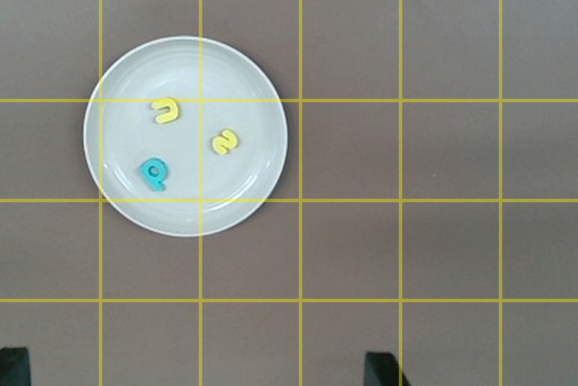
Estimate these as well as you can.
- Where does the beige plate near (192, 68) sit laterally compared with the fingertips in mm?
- 31 mm left
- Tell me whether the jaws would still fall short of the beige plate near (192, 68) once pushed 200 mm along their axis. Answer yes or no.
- Yes
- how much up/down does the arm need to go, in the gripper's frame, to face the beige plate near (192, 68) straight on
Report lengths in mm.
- 101 mm up
